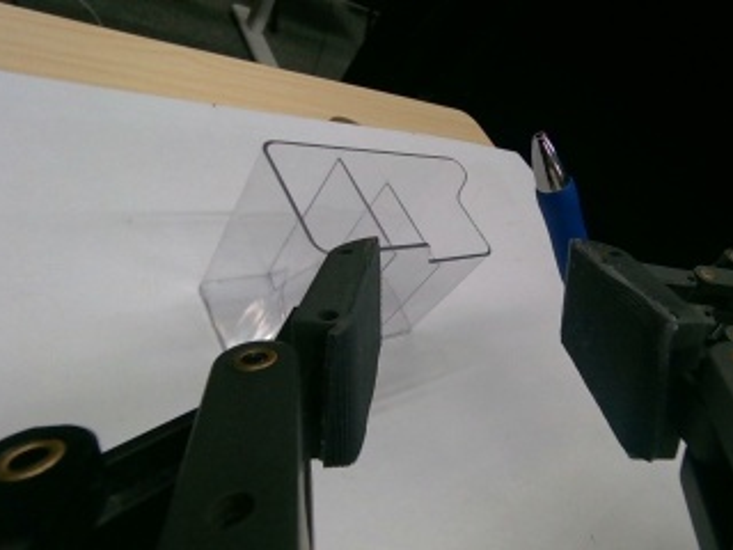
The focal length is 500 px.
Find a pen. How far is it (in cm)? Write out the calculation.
Position in the image: (555, 189)
Opposite edges: (539, 208), (577, 198)
Size in the image = √((577 - 539)² + (208 - 198)²) = 39 px
Actual size ≈ 1.1 cm
Distance = focal length × actual size / size in the image = 500 × 1.1 / 39 = 14.1 cm
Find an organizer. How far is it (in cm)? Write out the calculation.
Position in the image: (330, 195)
Opposite edges: (217, 246), (478, 228)
Size in the image = √((478 - 217)² + (246 - 228)²) = 262 px
Actual size ≈ 14.2 cm
Distance = focal length × actual size / size in the image = 500 × 14.2 / 262 = 27.1 cm
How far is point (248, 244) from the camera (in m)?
0.224
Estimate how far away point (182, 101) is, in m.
0.347
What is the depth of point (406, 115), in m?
0.576
